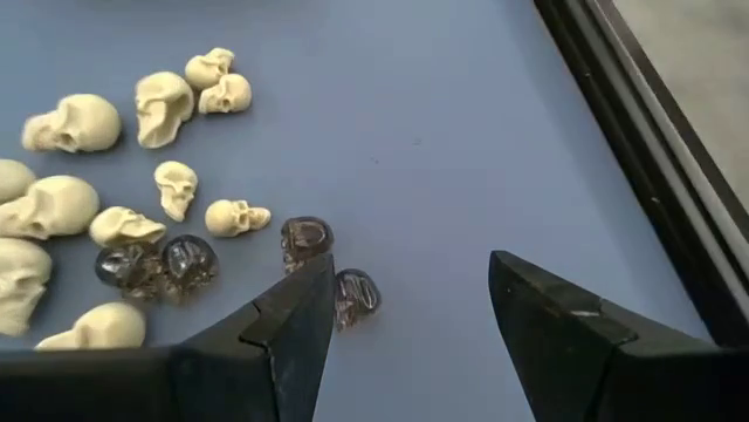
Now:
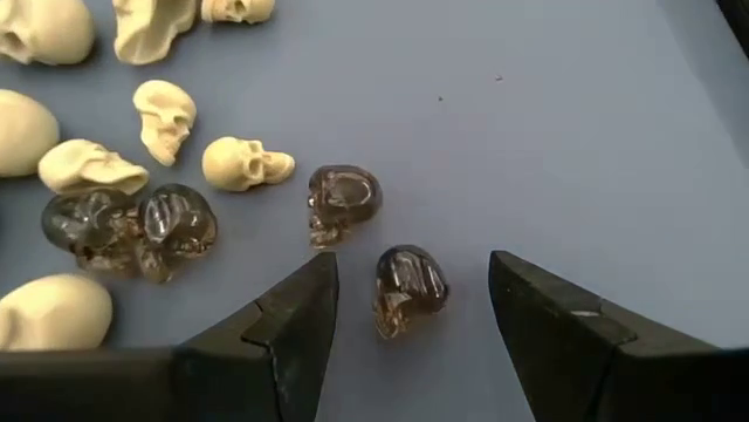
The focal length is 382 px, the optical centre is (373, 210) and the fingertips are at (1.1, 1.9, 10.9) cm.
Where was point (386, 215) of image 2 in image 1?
[336, 248]
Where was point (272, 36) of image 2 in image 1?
[250, 121]
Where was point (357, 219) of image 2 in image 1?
[316, 254]
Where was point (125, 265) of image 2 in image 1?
[154, 294]
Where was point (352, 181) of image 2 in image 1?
[311, 227]
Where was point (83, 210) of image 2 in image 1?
[127, 257]
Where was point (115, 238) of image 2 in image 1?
[147, 275]
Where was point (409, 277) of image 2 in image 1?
[352, 290]
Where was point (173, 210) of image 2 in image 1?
[188, 253]
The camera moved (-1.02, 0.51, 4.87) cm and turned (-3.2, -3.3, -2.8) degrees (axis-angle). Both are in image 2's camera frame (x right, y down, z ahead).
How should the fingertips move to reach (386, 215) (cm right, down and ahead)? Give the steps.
Same point in image 1: (336, 248)
Lens distortion: small
With the camera's turn undone = (336, 248) rotated by (3.2, 3.3, 2.8) degrees = (357, 225)
Shift in x = 357 - 386 = -29 px
Pixels from centre = 357 - 373 = -16 px
Depth = (focal length × move right - pixels from centre × move ahead) / shift = (382 × (-1.02) - (-16) × 4.87) / (-29) = (-389.64 - (-77.92)) / (-29) = -311.72 / (-29) = 10.7 cm
Right of the camera = (x - centre x) × depth / focal length = (386 - 373) × 10.7 / 382 = 0.4 cm
Down from the camera = (y - centre y) × depth / focal length = (215 - 210) × 10.7 / 382 = 0.1 cm
From the fingertips = (right, down, depth) - fingertips = (0.4, 0.1, 10.7) - (1.1, 1.9, 10.9) = (-0.7, -1.8, -0.2) cm
Between the fingers? maybe
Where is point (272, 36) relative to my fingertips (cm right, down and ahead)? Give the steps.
Same point in image 1: (250, 121)
Lens distortion: small
With the camera's turn undone = (250, 121) rotated by (3.2, 3.3, 2.8) degrees = (277, 94)
Shift in y = 94 - 36 = 58 px
Pixels from centre = 94 - 210 = -116 px
Depth = (focal length × move down - pixels from centre × move ahead) / shift = (382 × 0.51 - (-116) × 4.87) / 58 = (194.82 - (-564.92)) / 58 = 759.74 / 58 = 13.1 cm
Right of the camera = (x - centre x) × depth / focal length = (272 - 373) × 13.1 / 382 = -3.5 cm
Down from the camera = (y - centre y) × depth / focal length = (36 - 210) × 13.1 / 382 = -6.0 cm
From the fingertips = (right, down, depth) - fingertips = (-3.5, -6.0, 13.1) - (1.1, 1.9, 10.9) = (-4.6, -7.9, 2.2) cm
Between the fingers? no
